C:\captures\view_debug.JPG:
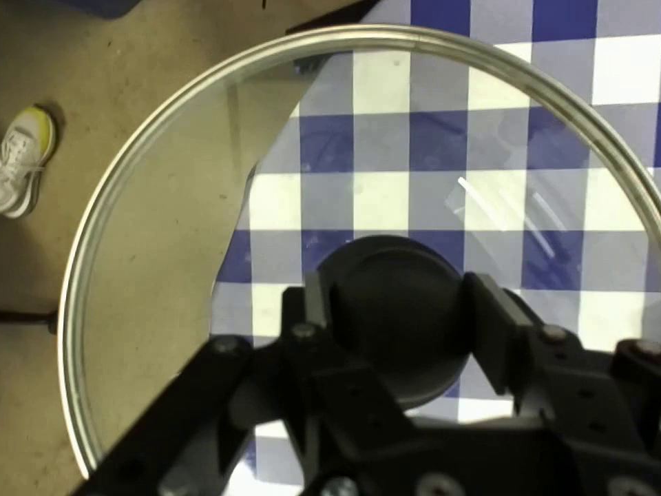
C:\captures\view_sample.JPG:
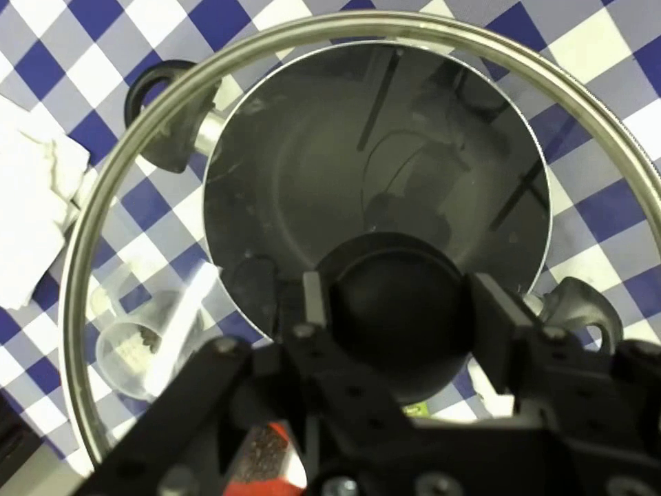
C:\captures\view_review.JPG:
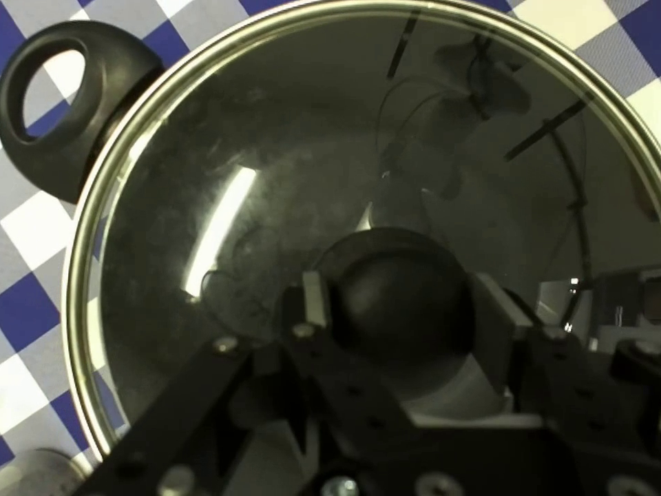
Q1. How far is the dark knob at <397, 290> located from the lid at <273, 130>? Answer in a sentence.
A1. The real-world distance between the dark knob at <397, 290> and the lid at <273, 130> is approximately 0.107 meters.

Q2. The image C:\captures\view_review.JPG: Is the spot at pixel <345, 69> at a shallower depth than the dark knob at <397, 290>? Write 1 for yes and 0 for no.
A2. 0

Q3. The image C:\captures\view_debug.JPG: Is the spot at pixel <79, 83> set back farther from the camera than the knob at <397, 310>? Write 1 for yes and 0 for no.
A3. 1

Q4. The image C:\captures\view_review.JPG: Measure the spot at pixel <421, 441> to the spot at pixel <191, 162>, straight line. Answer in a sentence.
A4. Measured in 3D, the distance from the spot at pixel <421, 441> to the spot at pixel <191, 162> is 0.178 meters.

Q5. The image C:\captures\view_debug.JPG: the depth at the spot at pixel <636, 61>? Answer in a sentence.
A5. Measured from the camera, the spot at pixel <636, 61> is 0.353 meters away.

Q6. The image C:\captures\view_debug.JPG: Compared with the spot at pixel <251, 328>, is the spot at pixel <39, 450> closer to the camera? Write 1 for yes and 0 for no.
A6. 0

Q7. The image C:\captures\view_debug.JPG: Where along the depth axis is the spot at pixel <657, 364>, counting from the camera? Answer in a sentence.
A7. The scene depth at the spot at pixel <657, 364> is 0.118 meters.

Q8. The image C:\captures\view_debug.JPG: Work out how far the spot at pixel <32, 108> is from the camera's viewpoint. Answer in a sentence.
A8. Looking through the camera, the spot at pixel <32, 108> is about 1.117 meters away.

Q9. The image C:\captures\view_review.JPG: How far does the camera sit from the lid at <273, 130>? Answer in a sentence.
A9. The distance between the lens and the lid at <273, 130> is 0.231 meters.

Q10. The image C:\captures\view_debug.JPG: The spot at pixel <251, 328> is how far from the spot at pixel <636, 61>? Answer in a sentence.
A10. A string stretched from the spot at pixel <636, 61> to the spot at pixel <251, 328> would measure 0.339 meters.

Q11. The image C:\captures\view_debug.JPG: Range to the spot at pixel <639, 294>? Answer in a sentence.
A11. The distance between the lens and the spot at pixel <639, 294> is 0.373 meters.

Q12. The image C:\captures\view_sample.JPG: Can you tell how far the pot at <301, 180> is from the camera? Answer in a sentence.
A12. The distance from the camera to the pot at <301, 180> is 0.233 meters.

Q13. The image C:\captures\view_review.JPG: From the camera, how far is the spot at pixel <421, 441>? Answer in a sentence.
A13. The camera is separated from the spot at pixel <421, 441> by 0.085 meters.

